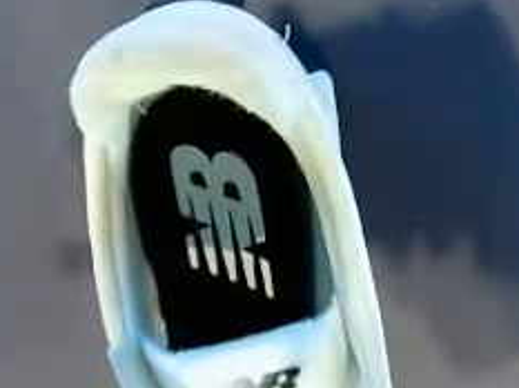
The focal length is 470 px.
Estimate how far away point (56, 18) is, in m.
0.191
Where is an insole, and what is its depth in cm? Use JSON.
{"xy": [221, 201], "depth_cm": 16.5}
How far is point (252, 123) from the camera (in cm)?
15.2
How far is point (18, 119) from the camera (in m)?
0.202
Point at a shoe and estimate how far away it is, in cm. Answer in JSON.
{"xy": [237, 295], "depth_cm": 17.4}
